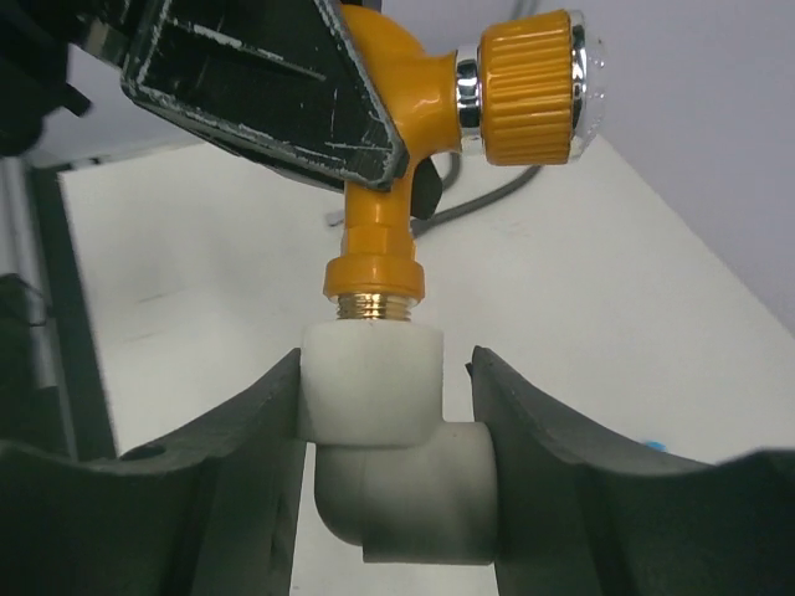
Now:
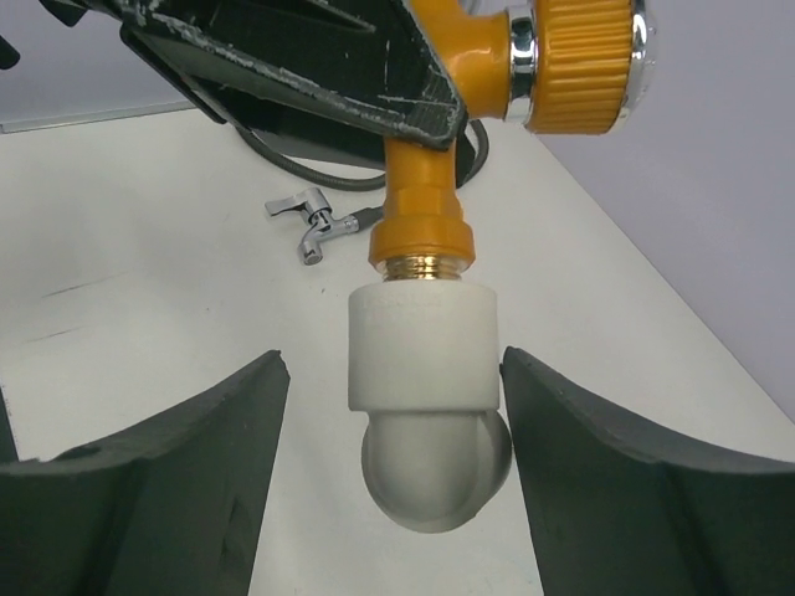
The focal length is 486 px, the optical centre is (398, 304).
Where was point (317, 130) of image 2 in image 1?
moved
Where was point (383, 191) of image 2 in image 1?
hidden
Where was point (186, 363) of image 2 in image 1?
[252, 363]
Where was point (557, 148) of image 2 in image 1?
[621, 145]
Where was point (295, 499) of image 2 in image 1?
hidden
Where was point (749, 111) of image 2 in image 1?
out of view
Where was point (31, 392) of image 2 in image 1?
[126, 386]
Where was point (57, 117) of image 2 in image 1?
[151, 145]
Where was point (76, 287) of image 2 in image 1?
[162, 295]
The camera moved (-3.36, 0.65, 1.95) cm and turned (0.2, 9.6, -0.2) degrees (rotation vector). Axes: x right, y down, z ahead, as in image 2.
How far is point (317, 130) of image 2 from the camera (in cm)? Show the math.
In image 1: it moved, so can't triangulate
Depth by eye: about 15.5 cm
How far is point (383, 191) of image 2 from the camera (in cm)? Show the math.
In image 1: hidden, so can't triangulate
Depth by eye: about 58.1 cm
